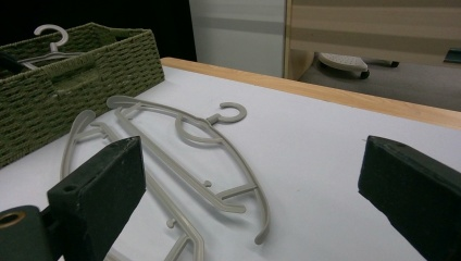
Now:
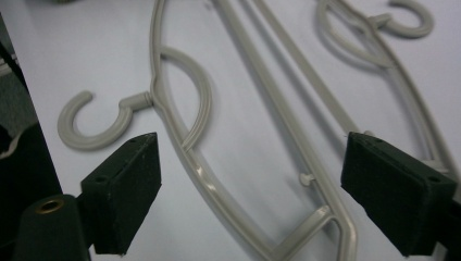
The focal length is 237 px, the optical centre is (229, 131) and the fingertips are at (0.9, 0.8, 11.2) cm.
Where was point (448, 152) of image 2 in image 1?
[254, 176]
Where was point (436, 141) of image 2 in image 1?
[250, 173]
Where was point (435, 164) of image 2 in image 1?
[250, 185]
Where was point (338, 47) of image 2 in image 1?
[192, 140]
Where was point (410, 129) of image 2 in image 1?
[240, 172]
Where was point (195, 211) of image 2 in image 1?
out of view
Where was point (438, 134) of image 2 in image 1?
[249, 168]
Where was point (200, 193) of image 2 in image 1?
out of view
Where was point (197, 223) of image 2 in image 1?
out of view
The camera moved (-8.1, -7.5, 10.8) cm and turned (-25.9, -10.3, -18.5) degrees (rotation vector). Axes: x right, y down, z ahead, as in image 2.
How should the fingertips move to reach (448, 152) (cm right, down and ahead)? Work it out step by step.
Match in image 1: (254, 176)
Lens distortion: small
Without the rotation = (254, 176) rotated by (25.9, 10.3, 18.5) degrees = (300, 81)
Parallax in x = 300 - 448 = -148 px
Pixels from centre = 300 - 229 = 71 px
Depth = (focal length * move right - pixels from centre * move ahead) / parallax = (237 * (-8.1) - 71 * 10.8) / (-148) = (-1919.7 - 766.8) / (-148) = -2686.5 / (-148) = 18.2 cm
Right of the camera ~ 17.0 cm
Down from the camera ~ 1.7 cm
From the fingertips = (right, down, depth) - fingertips = (17.0, 1.7, 18.2) - (0.9, 0.8, 11.2) = (16.1, 0.9, 7.0) cm
Between the fingers? no
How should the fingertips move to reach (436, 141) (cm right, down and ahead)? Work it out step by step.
Match in image 1: (250, 173)
Lens distortion: small
Without the rotation = (250, 173) rotated by (25.9, 10.3, 18.5) degrees = (297, 77)
Parallax in x = 297 - 436 = -139 px
Pixels from centre = 297 - 229 = 68 px
Depth = (focal length * move right - pixels from centre * move ahead) / parallax = (237 * (-8.1) - 68 * 10.8) / (-139) = (-1919.7 - 734.4) / (-139) = -2654.1 / (-139) = 19.1 cm
Right of the camera ~ 16.9 cm
Down from the camera ~ 0.9 cm
From the fingertips = (right, down, depth) - fingertips = (16.9, 0.9, 19.1) - (0.9, 0.8, 11.2) = (16.0, 0.1, 7.9) cm
Between the fingers? no
